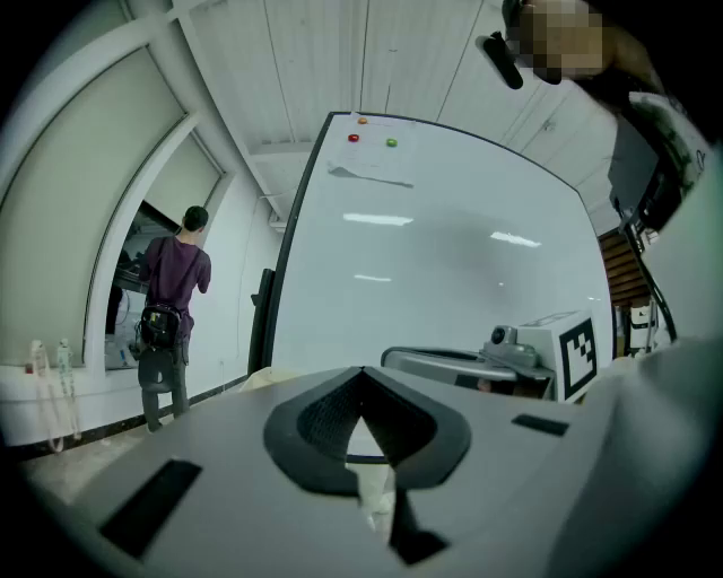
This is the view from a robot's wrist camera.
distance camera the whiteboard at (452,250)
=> about 30.6 cm
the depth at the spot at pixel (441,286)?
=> about 29.1 cm
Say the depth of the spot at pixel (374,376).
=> about 9.1 cm
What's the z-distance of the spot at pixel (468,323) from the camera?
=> about 27.9 cm
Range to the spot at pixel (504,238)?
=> about 31.8 cm
